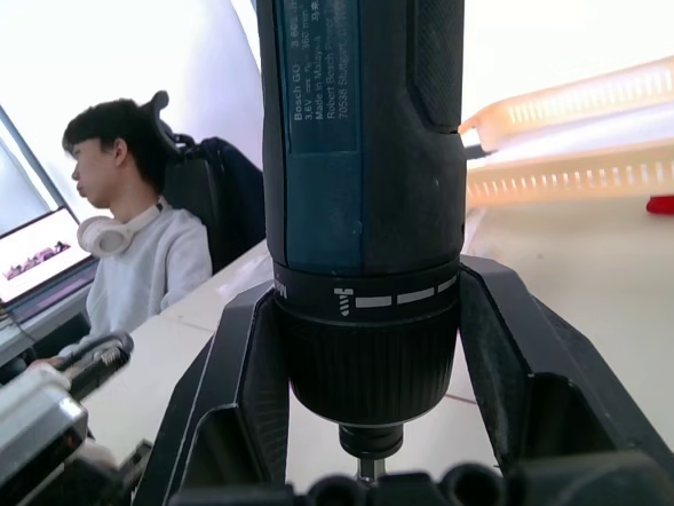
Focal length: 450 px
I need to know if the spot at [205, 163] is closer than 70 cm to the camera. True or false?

false

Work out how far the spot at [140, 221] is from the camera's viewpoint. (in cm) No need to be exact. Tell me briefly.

Approximately 105 cm.

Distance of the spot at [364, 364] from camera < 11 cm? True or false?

true

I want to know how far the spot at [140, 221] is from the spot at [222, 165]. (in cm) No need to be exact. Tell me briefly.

~24 cm

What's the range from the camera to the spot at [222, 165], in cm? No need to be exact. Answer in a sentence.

It's roughly 103 cm from the lens.

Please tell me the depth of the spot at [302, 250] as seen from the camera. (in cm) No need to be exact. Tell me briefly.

8 cm or so.

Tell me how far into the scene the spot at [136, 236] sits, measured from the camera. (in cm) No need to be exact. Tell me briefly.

105 cm, roughly.

